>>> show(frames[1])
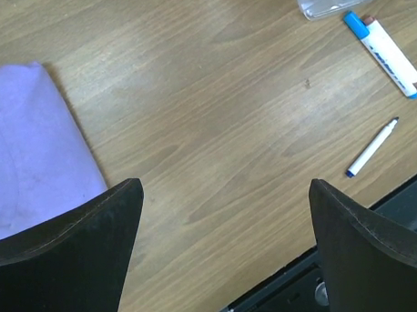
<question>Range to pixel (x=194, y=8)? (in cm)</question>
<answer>33.4 cm.</answer>
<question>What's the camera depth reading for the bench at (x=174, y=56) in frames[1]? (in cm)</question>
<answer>33.9 cm.</answer>
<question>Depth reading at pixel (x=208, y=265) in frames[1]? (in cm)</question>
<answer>38.2 cm.</answer>
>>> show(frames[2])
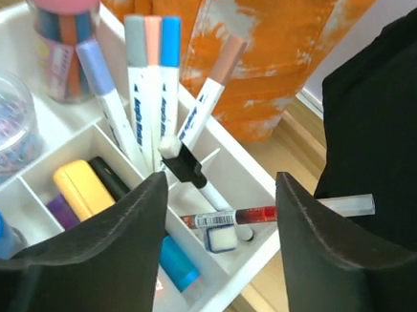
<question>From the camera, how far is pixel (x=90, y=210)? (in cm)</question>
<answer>23.3 cm.</answer>
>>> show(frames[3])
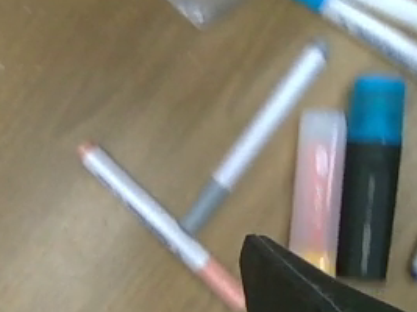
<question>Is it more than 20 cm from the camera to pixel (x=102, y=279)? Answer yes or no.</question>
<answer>Yes.</answer>
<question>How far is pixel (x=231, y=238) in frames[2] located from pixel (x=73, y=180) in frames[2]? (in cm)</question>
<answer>10.5 cm.</answer>
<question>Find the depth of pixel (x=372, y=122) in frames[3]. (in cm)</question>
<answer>32.8 cm.</answer>
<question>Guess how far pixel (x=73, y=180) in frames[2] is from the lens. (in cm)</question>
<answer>23.6 cm.</answer>
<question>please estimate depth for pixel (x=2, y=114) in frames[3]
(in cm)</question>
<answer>34.2 cm.</answer>
